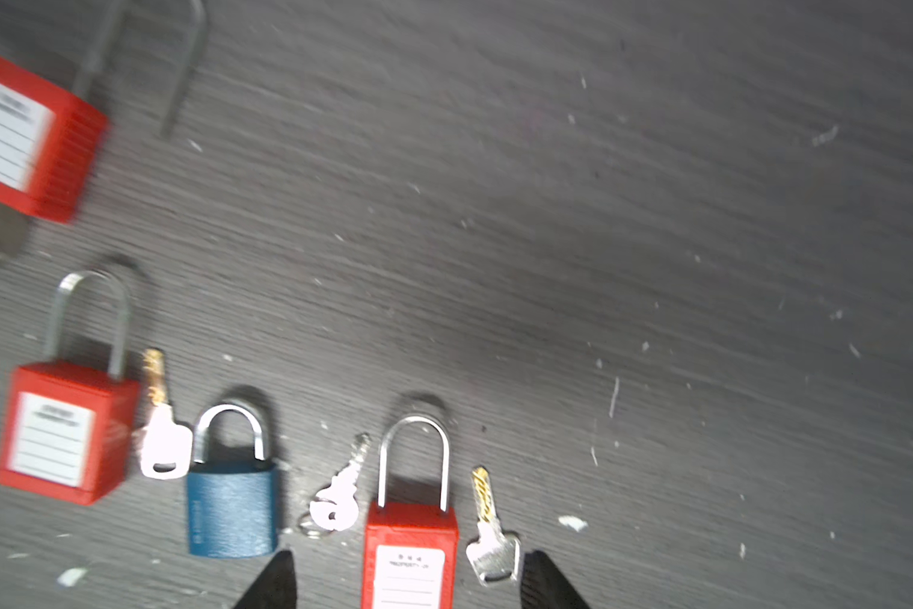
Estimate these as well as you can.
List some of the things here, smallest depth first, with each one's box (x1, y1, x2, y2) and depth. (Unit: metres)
1. blue padlock: [186, 398, 277, 558], 0.167 m
2. silver key: [136, 348, 193, 480], 0.177 m
3. silver key: [309, 433, 372, 531], 0.182 m
4. silver key: [466, 466, 521, 586], 0.185 m

